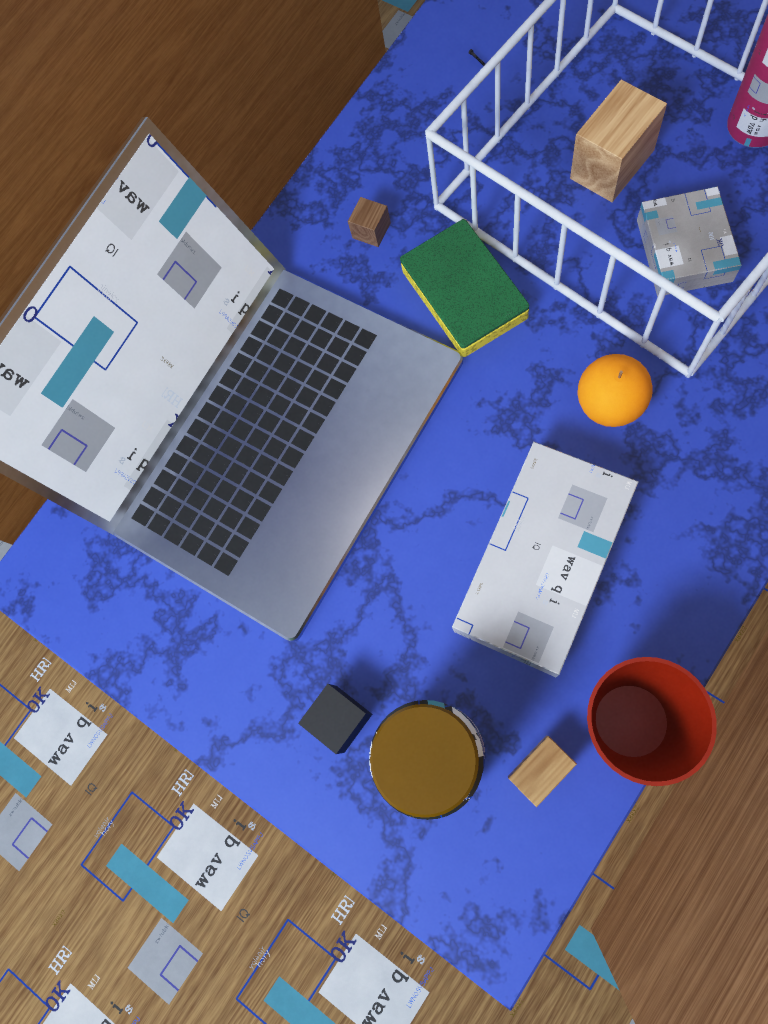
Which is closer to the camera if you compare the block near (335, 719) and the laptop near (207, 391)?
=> That's the block.
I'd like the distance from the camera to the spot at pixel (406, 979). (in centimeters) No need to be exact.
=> 134cm or so.
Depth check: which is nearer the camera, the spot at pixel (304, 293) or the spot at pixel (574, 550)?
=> the spot at pixel (574, 550)
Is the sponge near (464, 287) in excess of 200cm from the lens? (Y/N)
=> N
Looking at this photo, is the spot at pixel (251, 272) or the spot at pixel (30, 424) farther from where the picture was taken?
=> The spot at pixel (251, 272) is further.
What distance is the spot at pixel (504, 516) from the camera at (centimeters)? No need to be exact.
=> That's 68cm.
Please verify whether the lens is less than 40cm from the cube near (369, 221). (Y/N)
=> N
